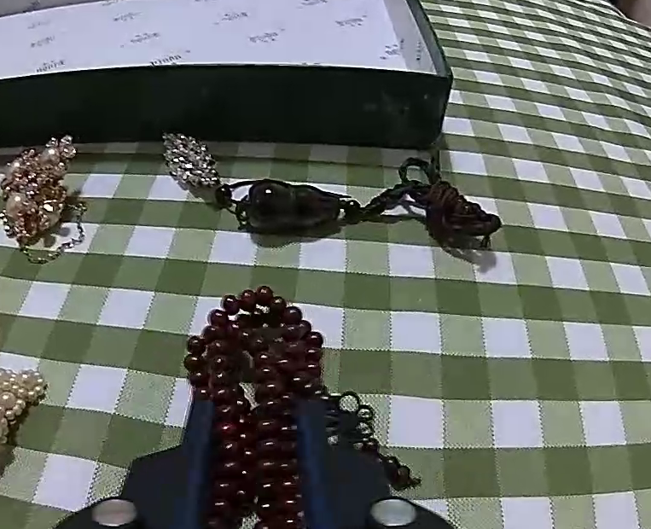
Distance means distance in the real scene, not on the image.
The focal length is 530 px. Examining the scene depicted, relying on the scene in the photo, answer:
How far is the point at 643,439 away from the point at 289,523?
10.6 cm

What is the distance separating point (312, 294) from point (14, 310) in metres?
0.096

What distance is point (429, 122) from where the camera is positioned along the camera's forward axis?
20.4 cm

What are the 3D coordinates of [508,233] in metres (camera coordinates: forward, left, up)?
(0.185, -0.067, 0.012)

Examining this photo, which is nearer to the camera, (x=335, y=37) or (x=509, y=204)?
(x=509, y=204)

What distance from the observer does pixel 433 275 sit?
0.169m

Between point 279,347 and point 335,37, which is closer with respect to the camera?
point 279,347

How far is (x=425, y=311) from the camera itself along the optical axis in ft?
0.519

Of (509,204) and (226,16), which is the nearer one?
(509,204)

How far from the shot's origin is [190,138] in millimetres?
195

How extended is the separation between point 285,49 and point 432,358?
0.201 metres

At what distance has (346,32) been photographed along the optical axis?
0.294 meters

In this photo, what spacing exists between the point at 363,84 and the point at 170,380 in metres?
0.126

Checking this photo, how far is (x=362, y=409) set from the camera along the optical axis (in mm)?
134

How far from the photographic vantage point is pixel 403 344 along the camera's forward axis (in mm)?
150

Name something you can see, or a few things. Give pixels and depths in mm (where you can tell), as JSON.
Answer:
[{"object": "dark red bead bracelet", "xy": [257, 365]}, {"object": "small crystal clip", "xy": [192, 160], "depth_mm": 189}, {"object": "brown cord", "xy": [341, 206]}]

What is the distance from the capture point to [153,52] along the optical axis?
272 mm

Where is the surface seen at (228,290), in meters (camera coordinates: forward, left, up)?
(0.159, 0.030, -0.008)
